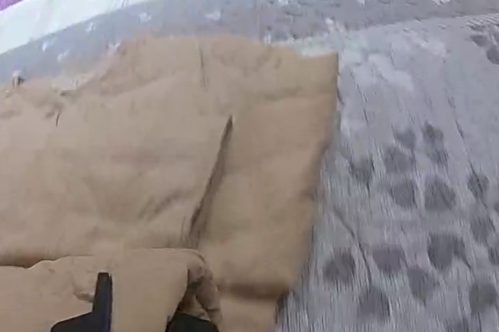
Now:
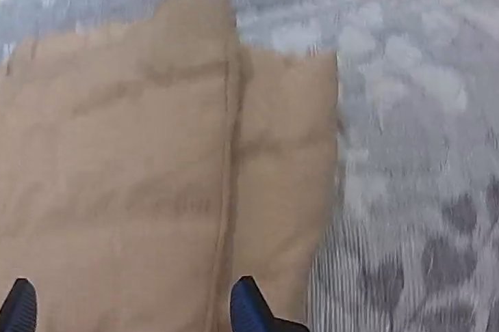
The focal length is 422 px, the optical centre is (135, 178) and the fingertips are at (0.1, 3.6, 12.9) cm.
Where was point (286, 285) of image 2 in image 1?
[301, 173]
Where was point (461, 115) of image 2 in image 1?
[409, 94]
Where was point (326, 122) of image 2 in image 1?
[330, 88]
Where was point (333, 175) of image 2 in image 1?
[333, 119]
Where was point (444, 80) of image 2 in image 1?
[401, 77]
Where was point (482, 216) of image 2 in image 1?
[419, 141]
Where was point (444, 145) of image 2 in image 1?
[398, 108]
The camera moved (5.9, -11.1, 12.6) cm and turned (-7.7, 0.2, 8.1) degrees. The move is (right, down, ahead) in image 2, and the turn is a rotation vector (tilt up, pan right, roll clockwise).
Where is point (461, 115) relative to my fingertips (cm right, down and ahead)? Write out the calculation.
Match in image 1: (409, 94)
Lens distortion: too large to triangulate
Depth ≈ 15.2 cm
Right of the camera ≈ 15.2 cm
Down from the camera ≈ -3.0 cm
Offset = (right, down, depth) - fingertips = (15.2, -3.0, 15.2) - (0.1, 3.6, 12.9) = (15.1, -6.6, 2.3) cm
Between the fingers? no
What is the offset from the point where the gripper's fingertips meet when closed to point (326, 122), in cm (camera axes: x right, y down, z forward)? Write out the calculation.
Match in image 1: (330, 88)
Lens distortion: too large to triangulate
Depth ≈ 17.2 cm
Right of the camera ≈ 8.5 cm
Down from the camera ≈ -2.5 cm
Offset = (right, down, depth) - fingertips = (8.5, -2.5, 17.2) - (0.1, 3.6, 12.9) = (8.4, -6.1, 4.3) cm
Between the fingers? no
